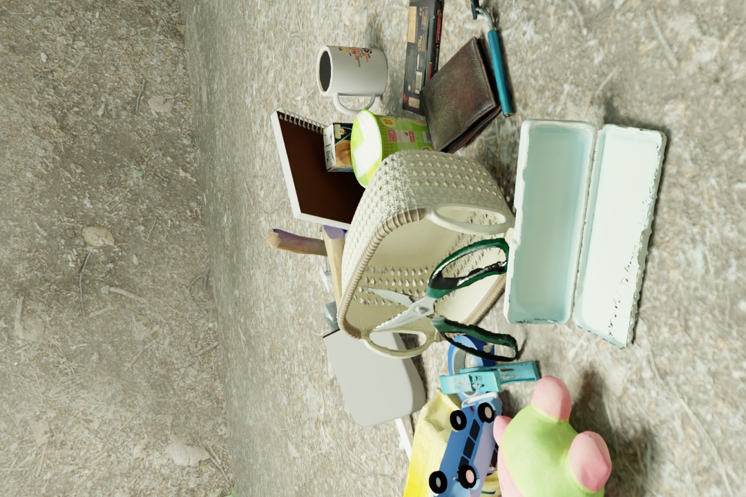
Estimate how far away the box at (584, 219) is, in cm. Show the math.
Opposite edges: (591, 123), (561, 322)
Real size ≈ 18.3 cm
Apparent size = sqrt((591 - 561)^2 + (322 - 123)^2) = 201 px
Focal length ≈ 630 px
Depth = focal length * real size / apparent size = 630 * 18.3 / 201 = 57.4 cm
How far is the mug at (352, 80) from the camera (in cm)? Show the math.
Opposite edges: (317, 79), (387, 79)
Real size ≈ 10.9 cm
Apparent size = 387 - 317 = 70 px
Depth = focal length * real size / apparent size = 630 * 10.9 / 70 = 98.1 cm
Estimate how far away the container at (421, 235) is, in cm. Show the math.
Opposite edges: (415, 150), (415, 356)
Real size ≈ 24.0 cm
Apparent size = 356 - 150 = 206 px
Depth = focal length * real size / apparent size = 630 * 24.0 / 206 = 73.4 cm
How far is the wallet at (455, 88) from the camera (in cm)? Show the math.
Opposite edges: (475, 37), (435, 150)
Real size ≈ 14.5 cm
Apparent size = sqrt((475 - 435)^2 + (150 - 37)^2) = 120 px
Depth = focal length * real size / apparent size = 630 * 14.5 / 120 = 76.1 cm
